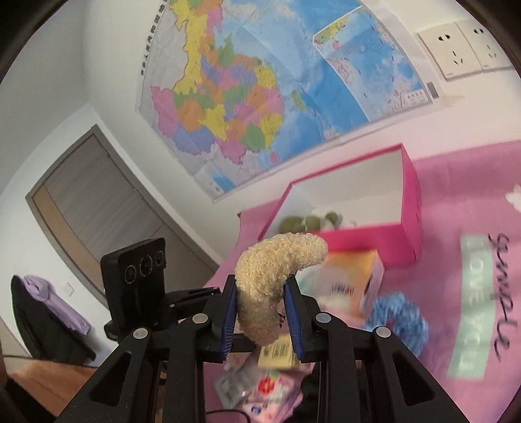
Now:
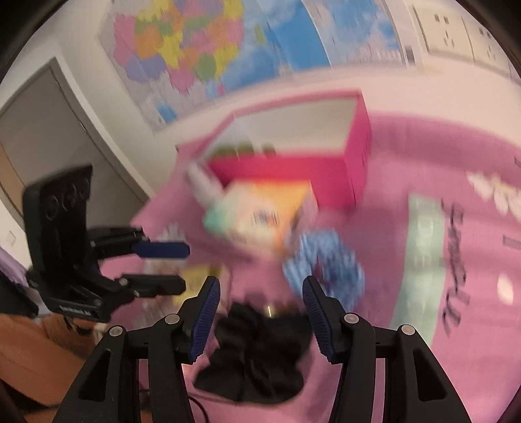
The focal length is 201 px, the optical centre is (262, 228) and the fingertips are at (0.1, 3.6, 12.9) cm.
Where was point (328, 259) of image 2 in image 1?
[396, 315]
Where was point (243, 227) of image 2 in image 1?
[323, 299]
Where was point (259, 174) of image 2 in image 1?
[329, 247]
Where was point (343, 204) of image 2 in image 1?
[405, 262]
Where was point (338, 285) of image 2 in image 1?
[406, 337]
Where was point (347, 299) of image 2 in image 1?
[415, 348]
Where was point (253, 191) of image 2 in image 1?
[327, 265]
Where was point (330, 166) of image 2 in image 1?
[391, 231]
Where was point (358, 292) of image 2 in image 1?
[423, 340]
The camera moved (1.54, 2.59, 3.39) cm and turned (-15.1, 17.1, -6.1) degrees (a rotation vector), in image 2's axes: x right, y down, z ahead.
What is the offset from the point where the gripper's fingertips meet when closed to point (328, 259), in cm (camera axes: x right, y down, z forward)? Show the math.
Same point in image 1: (396, 315)
Lens distortion: too large to triangulate
Depth by eye ≈ 17.8 cm
Right of the camera ≈ 6.1 cm
Down from the camera ≈ 2.8 cm
From the fingertips = (right, down, depth) − fingertips = (6.1, 2.8, 17.8) − (0.1, 3.6, 12.9) = (6.0, -0.8, 4.9) cm
If I closed now, would that point be between the fingertips? no
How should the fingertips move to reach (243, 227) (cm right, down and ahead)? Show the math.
Same point in image 1: (323, 299)
Lens distortion: too large to triangulate
Depth by eye ≈ 22.2 cm
Right of the camera = (x − centre x) × depth ÷ focal length = (243 − 262) × 22.2 ÷ 201 = -2.1 cm
Down from the camera = (y − centre y) × depth ÷ focal length = (227 − 228) × 22.2 ÷ 201 = -0.1 cm
From the fingertips = (right, down, depth) − fingertips = (-2.1, -0.1, 22.2) − (0.1, 3.6, 12.9) = (-2.2, -3.7, 9.3) cm
If I closed now, would that point be between the fingertips? no
